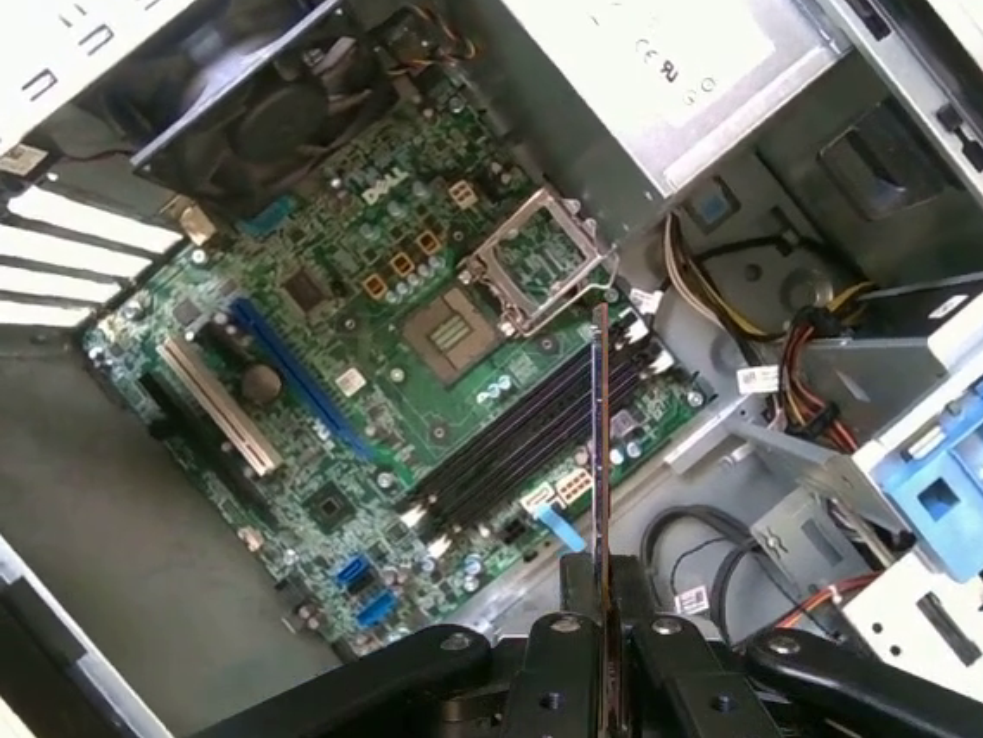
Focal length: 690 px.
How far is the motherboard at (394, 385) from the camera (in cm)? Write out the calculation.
Physical size ≈ 24.7 cm
Endpoints: (223, 516), (593, 235)
Size in the image = √((593 − 223)² + (516 − 235)²) = 465 px
Distance from the camera = focal length × physical size ÷ size in the image = 690 × 24.7 ÷ 465 = 36.7 cm
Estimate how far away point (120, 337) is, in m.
0.36
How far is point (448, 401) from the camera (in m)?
0.37
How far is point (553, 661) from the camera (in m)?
0.10
